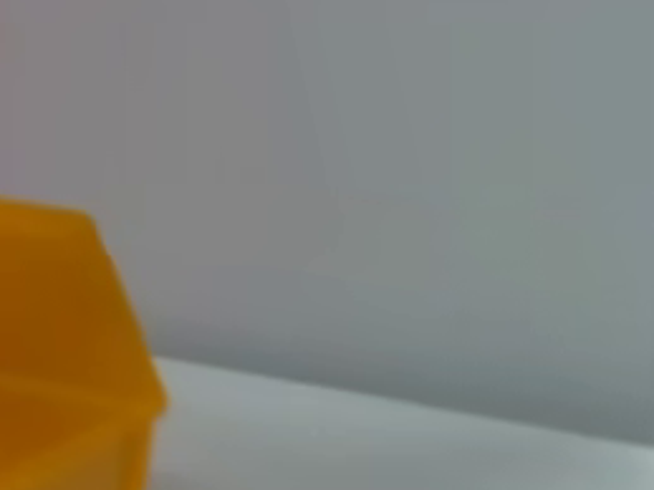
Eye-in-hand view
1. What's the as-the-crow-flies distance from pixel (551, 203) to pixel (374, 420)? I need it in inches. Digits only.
6.0
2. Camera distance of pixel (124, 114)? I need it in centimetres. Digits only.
85.1
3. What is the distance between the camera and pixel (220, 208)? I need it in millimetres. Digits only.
846
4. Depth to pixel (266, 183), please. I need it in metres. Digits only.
0.838
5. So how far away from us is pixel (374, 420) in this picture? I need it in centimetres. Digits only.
75.9
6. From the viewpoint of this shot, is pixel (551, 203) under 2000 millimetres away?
yes
